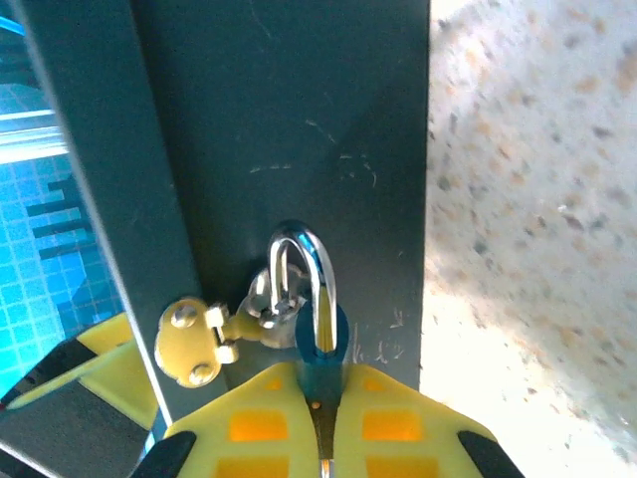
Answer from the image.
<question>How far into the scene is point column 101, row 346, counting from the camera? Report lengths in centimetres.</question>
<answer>Around 25.6 centimeters</answer>
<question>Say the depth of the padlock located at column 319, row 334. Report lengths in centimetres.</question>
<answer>Around 7.3 centimeters</answer>
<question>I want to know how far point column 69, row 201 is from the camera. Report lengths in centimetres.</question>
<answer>Around 75.6 centimeters</answer>
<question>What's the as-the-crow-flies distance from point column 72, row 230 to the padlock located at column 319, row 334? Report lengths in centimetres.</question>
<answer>Around 83.6 centimeters</answer>
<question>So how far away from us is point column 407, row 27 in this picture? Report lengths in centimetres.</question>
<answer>Around 8.1 centimeters</answer>
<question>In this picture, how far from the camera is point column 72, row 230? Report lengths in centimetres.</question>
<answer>Around 75.4 centimeters</answer>
